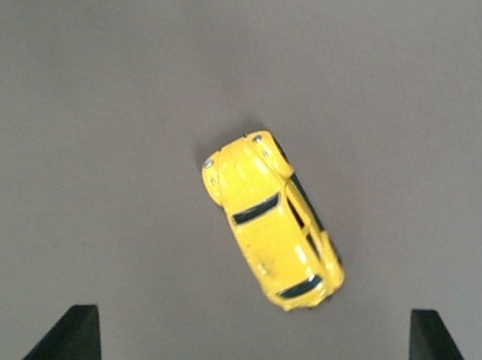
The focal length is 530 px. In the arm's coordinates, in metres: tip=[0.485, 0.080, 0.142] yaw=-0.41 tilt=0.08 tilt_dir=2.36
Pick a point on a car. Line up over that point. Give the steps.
Car: at (275, 239)
Going straight down, the gripper lands at: (286, 224)
Error right in the image: about -0.007 m
Error up in the image: about -0.007 m
Image right, in the arm's axes = (cos(yaw), sin(yaw)) = (cos(-0.41), sin(-0.41)) = (0.917, -0.399)
Image up, in the arm's axes = (-sin(yaw), cos(yaw)) = (0.399, 0.917)
Move = error right * image right + error up * image up = -0.007 * (0.917, -0.399) + (-0.007) * (0.399, 0.917) = (-0.009, -0.004) m
Target = tip + move = (0.485, 0.080) + (-0.009, -0.004) = (0.476, 0.076) m
Length of the move = sqrt((-0.009)^2 + (-0.004)^2) = 0.010 m
Lined up before the move (within 0.02 m)? 0.010 < 0.02, so yes
